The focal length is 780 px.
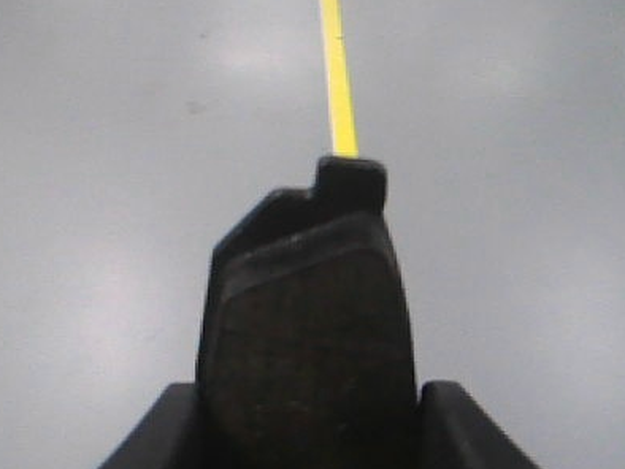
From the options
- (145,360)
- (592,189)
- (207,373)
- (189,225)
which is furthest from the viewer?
(592,189)

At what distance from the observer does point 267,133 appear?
181.2 cm

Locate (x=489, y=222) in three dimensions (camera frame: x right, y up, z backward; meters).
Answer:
(0.382, 0.026, -1.688)

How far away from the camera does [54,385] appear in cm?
125.1

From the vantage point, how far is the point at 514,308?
150.8 centimetres

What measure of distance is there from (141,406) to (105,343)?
0.479 ft

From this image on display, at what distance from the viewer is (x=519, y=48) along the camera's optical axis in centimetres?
227.4

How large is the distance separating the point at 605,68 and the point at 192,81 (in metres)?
1.174

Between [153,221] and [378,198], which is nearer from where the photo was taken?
[378,198]

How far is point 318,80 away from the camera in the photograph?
2010 millimetres

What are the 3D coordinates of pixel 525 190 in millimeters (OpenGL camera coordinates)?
(486, 99, -1784)

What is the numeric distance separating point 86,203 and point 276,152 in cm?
43.5

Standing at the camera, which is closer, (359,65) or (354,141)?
(354,141)

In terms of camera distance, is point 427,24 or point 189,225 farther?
point 427,24

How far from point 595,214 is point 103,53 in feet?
4.113

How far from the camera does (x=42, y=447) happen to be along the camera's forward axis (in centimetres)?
117.3

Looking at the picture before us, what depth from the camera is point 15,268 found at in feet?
4.659

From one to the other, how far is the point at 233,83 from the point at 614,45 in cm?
118.9

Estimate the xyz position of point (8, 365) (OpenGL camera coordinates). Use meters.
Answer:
(-0.490, -0.212, -1.269)

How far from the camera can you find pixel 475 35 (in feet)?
7.557

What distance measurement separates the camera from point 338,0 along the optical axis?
2.376m

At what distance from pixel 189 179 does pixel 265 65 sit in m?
0.510

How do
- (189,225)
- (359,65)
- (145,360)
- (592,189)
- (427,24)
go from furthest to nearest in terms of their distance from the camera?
(427,24) > (359,65) > (592,189) > (189,225) > (145,360)
